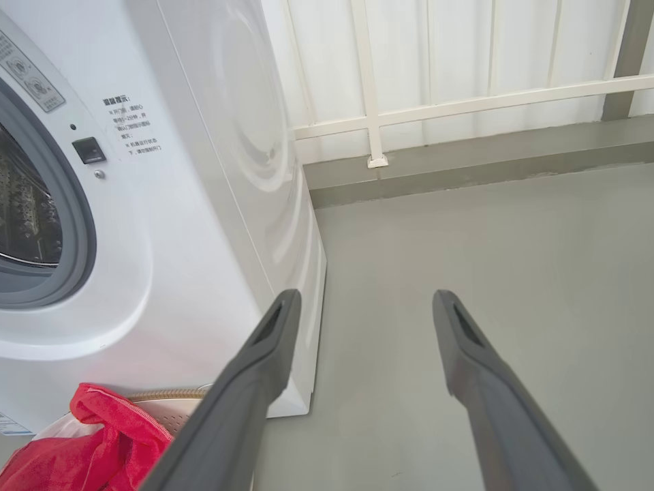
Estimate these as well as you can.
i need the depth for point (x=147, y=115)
Point (x=147, y=115) appears at a camera distance of 28.3 cm.
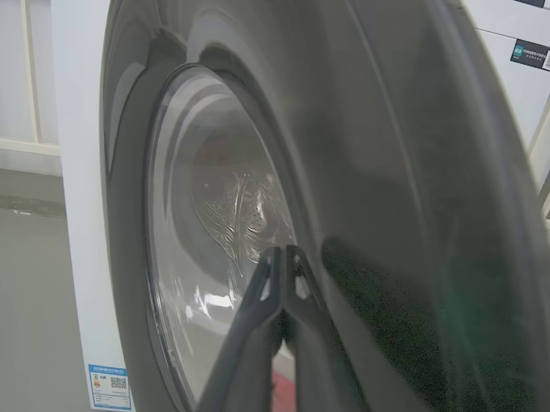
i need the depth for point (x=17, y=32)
Point (x=17, y=32) appears at a camera distance of 92.0 cm.
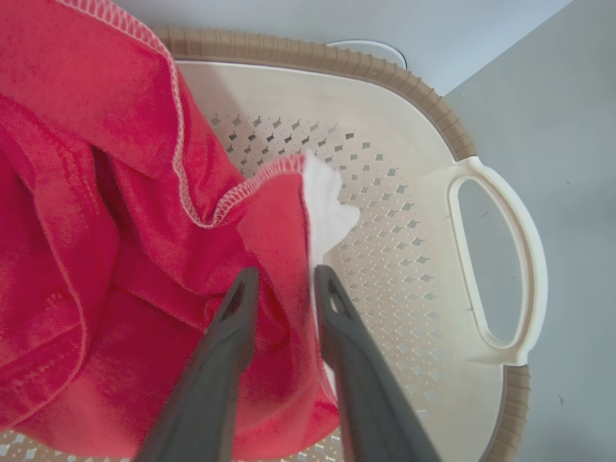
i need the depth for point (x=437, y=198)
Point (x=437, y=198) appears at a camera distance of 19.0 cm.
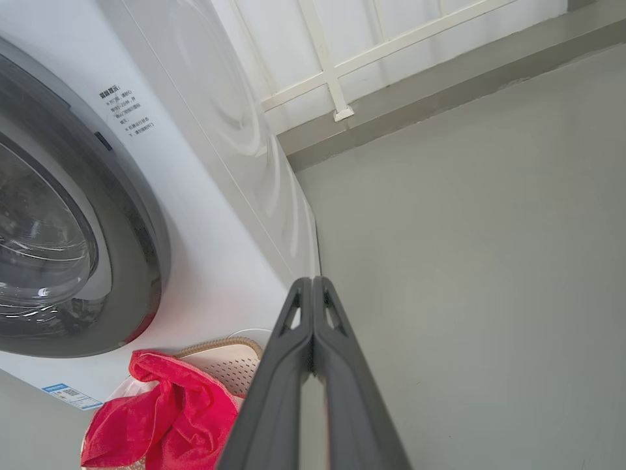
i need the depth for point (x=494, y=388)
Point (x=494, y=388) appears at a camera distance of 43.5 cm.
